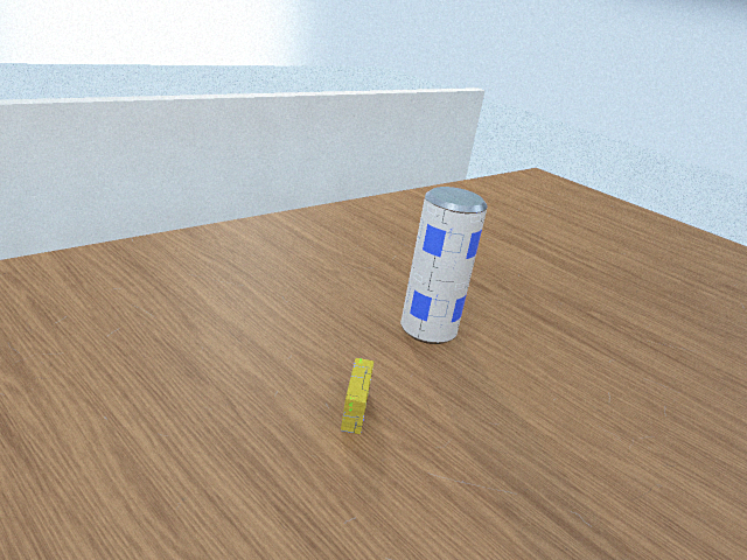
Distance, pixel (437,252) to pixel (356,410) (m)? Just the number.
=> 0.159
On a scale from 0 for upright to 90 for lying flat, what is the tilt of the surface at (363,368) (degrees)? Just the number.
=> 90
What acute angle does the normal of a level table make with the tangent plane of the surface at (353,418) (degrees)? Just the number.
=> 0
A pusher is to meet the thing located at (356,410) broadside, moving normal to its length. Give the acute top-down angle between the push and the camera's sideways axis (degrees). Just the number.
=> 2
